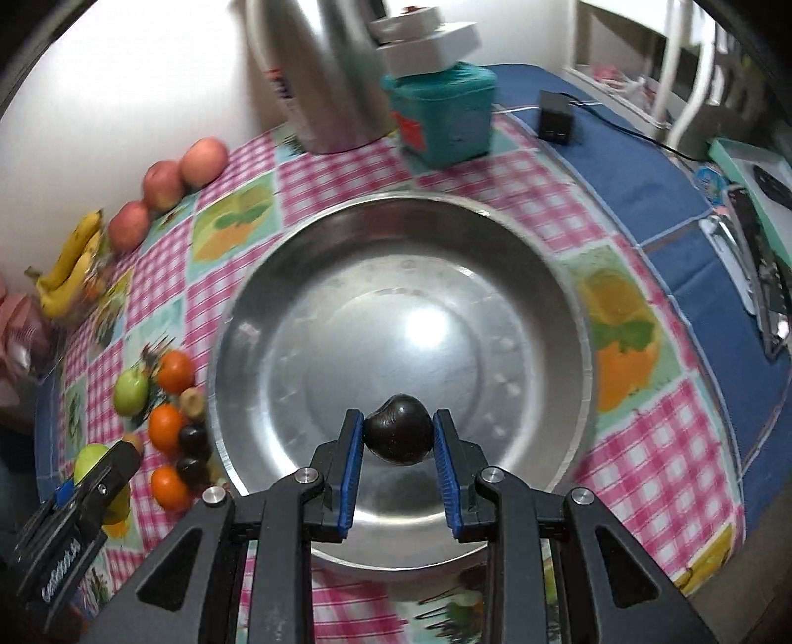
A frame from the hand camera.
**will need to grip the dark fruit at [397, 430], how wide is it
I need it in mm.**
26 millimeters

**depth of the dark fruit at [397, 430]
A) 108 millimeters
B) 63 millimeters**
A) 108 millimeters

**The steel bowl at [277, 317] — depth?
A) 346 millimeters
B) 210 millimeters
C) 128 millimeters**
B) 210 millimeters

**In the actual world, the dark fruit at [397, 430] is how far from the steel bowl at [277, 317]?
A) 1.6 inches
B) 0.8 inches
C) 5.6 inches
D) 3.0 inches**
C) 5.6 inches

